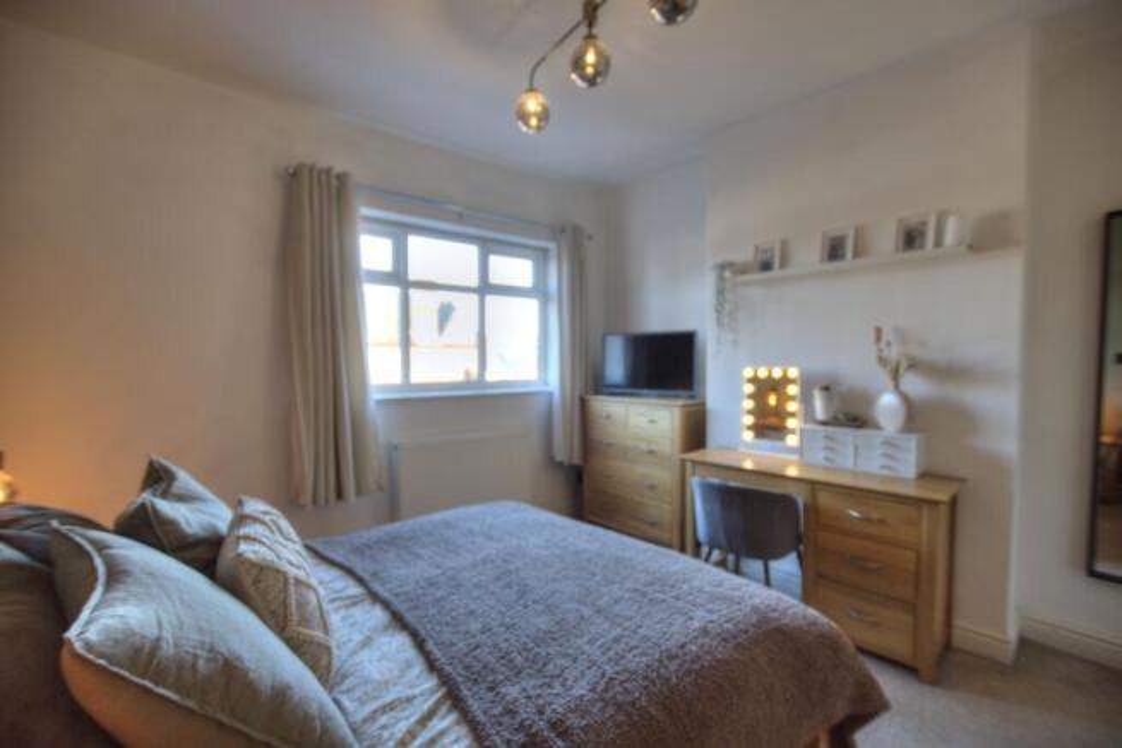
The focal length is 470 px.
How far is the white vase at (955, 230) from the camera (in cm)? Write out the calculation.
Edge pixels: (954, 212), (954, 247)
Physical size ≈ 15.4 cm
Size in pixels = 247 − 212 = 35 px
Depth = focal length × physical size ÷ size in pixels = 470 × 15.4 ÷ 35 = 206.8 cm
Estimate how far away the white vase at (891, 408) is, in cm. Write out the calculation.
Edge pixels: (891, 388), (891, 433)
Physical size ≈ 21.2 cm
Size in pixels = 433 − 388 = 45 px
Depth = focal length × physical size ÷ size in pixels = 470 × 21.2 ÷ 45 = 221.4 cm
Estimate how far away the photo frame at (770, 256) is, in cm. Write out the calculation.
Edge pixels: (769, 240), (769, 272)
Physical size ≈ 17.3 cm
Size in pixels = 272 − 240 = 32 px
Depth = focal length × physical size ÷ size in pixels = 470 × 17.3 ÷ 32 = 254.1 cm
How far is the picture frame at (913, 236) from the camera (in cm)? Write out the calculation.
Edge pixels: (895, 233), (934, 233)
Physical size ≈ 17.9 cm
Size in pixels = 934 − 895 = 39 px
Depth = focal length × physical size ÷ size in pixels = 470 × 17.9 ÷ 39 = 215.7 cm
